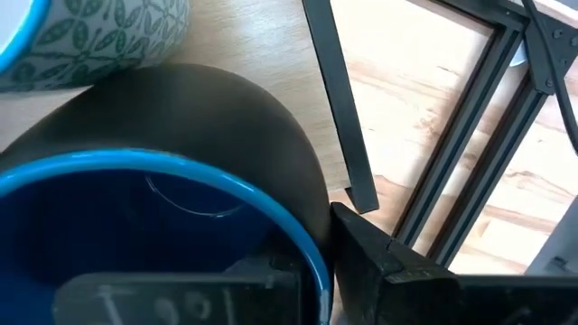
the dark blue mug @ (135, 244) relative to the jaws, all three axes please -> left 8 cm / down 2 cm / forward 1 cm
